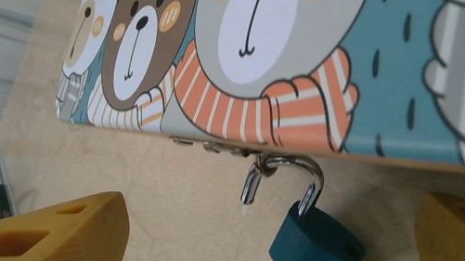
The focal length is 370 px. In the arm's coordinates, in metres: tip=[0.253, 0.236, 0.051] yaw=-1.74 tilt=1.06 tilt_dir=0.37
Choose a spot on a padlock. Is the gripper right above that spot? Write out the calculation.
Padlock: at (316, 252)
Where the gripper would land: (326, 211)
Error right in the image ~ -0.001 m
Error up in the image ~ -0.011 m
Image right, in the arm's axes = (cos(yaw), sin(yaw)) = (cos(-1.74), sin(-1.74)) = (-0.168, -0.986)
Image up, in the arm's axes = (-sin(yaw), cos(yaw)) = (0.986, -0.168)
Move = error right * image right + error up * image up = -0.001 * (-0.168, -0.986) + (-0.011) * (0.986, -0.168) = (-0.011, 0.003) m
New position = tip + move = (0.253, 0.236) + (-0.011, 0.003) = (0.242, 0.239) m
Length of the move = sqrt((-0.011)**2 + 0.003**2) = 0.011 m
Lined up (within 0.02 m)? 0.011 < 0.02, so yes
